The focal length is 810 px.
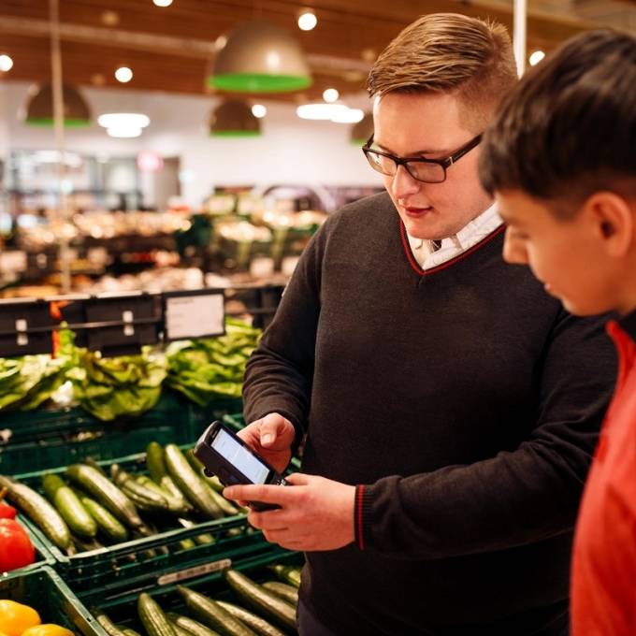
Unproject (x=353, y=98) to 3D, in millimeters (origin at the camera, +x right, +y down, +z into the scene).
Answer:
(584, -3653, 13469)

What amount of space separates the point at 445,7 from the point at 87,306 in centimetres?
495

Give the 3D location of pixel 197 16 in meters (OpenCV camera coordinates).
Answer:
(-0.95, -2.38, 6.38)

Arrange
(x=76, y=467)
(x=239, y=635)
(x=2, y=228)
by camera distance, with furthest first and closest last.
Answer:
(x=2, y=228) → (x=76, y=467) → (x=239, y=635)

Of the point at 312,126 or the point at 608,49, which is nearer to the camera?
the point at 608,49

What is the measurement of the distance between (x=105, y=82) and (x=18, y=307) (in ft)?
26.7

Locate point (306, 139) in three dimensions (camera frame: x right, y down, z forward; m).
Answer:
(-0.24, -3.73, 16.92)

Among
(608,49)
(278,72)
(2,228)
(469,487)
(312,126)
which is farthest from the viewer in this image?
(312,126)

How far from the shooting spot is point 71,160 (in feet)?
58.4

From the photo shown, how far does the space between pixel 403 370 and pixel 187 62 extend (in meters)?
7.89

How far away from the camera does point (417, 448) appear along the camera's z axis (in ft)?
4.65

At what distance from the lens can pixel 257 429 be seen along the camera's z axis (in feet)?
5.21

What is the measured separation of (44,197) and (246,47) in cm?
1486

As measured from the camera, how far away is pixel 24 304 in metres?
2.60

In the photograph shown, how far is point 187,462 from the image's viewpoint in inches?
105

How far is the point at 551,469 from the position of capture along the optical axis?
123cm

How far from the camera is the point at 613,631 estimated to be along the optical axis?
79 centimetres

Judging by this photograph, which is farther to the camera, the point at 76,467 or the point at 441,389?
the point at 76,467

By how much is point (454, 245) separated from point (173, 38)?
661 cm

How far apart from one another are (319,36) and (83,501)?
570 cm

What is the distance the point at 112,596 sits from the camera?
2160 mm

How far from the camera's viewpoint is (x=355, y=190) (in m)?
15.9
